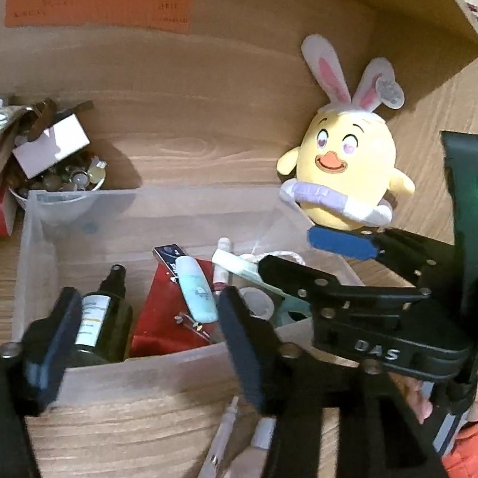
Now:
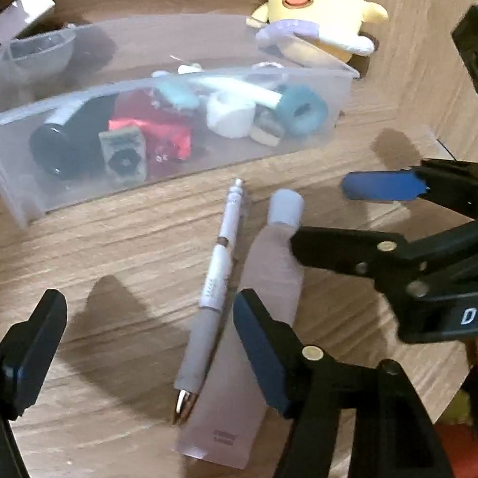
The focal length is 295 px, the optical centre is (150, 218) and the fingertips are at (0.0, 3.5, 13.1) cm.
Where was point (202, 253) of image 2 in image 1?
[195, 460]
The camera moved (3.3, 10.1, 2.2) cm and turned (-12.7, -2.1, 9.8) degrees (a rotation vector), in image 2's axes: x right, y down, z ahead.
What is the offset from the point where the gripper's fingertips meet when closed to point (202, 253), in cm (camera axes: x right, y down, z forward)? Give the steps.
In image 1: (195, 460)
Lens distortion: too large to triangulate
Estimated depth ≈ 15.7 cm
Right of the camera = (x − centre x) × depth ÷ focal length = (202 − 150) × 15.7 ÷ 295 = 2.8 cm
Down from the camera = (y − centre y) × depth ÷ focal length = (253 − 218) × 15.7 ÷ 295 = 1.9 cm
From the fingertips = (right, down, depth) − fingertips = (2.8, 1.9, 15.7) − (0.0, 3.5, 13.1) = (2.8, -1.6, 2.6) cm
Between the fingers? no
